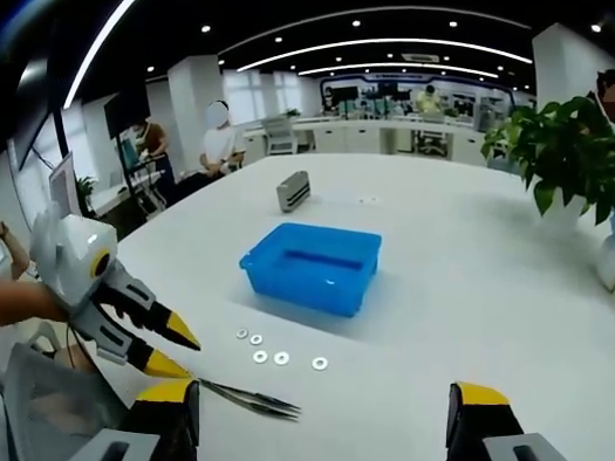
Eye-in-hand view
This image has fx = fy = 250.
**Question:** The spot at (309, 272) — depth?
**Answer:** 14.4 inches

**Question:** Estimate the distance between the camera and the spot at (305, 98).
**Answer:** 226.6 inches

**Question:** Need to know the nearer one: the spot at (169, 305) or the spot at (350, 331).
**Answer:** The spot at (350, 331)

**Question:** For this image, determine the depth of the spot at (421, 238).
**Answer:** 16.3 inches

**Question:** At what distance from the camera does the spot at (369, 110) appear?
**Answer:** 181.9 inches

**Question:** What distance is the spot at (261, 77) from the camera at?
**Answer:** 193.3 inches

**Question:** how far between the spot at (309, 272) and the spot at (305, 98)
**Answer:** 252.7 inches

